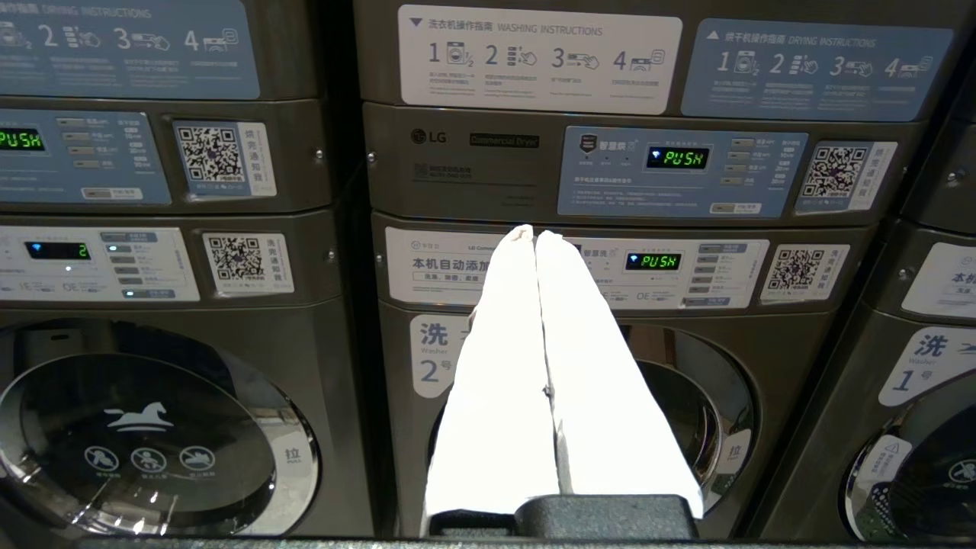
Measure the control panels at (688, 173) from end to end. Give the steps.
True span: about 28.0 cm
Opposite edges: (561, 170), (795, 177)
Span in the image = sqrt((795 - 561)^2 + (177 - 170)^2) = 234 px
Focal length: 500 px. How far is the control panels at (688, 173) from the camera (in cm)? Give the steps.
Depth = focal length * true span / span in the image = 500 * 28.0 / 234 = 59.8 cm
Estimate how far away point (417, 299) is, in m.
0.66
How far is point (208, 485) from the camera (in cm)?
83.8
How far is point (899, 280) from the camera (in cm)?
68.5
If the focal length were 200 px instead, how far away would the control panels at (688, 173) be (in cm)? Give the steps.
Depth = focal length * true span / span in the image = 200 * 28.0 / 234 = 23.9 cm
